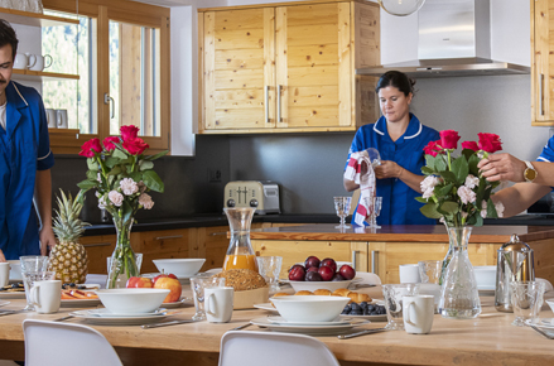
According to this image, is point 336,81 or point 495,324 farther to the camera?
point 336,81

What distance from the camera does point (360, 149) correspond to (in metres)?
5.01

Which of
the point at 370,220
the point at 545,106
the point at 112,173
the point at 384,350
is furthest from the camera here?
the point at 545,106

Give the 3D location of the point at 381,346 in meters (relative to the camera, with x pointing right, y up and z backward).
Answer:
(0.19, -0.30, -1.82)

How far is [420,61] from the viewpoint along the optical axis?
6326 mm

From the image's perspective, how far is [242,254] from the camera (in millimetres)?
2609

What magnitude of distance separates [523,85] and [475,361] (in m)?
4.94

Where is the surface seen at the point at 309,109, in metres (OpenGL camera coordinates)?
(0.22, 0.49, -6.55)

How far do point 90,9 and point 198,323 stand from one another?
14.4 feet

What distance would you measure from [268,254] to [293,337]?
9.51 feet

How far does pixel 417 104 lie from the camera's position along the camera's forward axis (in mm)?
6720

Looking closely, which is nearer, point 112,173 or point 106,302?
point 106,302

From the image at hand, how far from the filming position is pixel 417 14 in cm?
654

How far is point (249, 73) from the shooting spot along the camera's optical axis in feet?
22.1

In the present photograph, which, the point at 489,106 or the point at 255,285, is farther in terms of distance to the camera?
the point at 489,106

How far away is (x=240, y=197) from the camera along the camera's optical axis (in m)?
6.92

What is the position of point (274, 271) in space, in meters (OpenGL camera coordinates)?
(-0.01, -0.24, -2.66)

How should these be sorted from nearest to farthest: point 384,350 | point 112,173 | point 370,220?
point 384,350 < point 112,173 < point 370,220

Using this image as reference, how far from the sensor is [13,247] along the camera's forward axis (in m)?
3.64

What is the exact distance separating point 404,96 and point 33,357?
3059 millimetres

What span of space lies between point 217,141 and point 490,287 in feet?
15.3

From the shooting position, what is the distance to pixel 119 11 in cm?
645

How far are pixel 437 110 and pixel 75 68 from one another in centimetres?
239
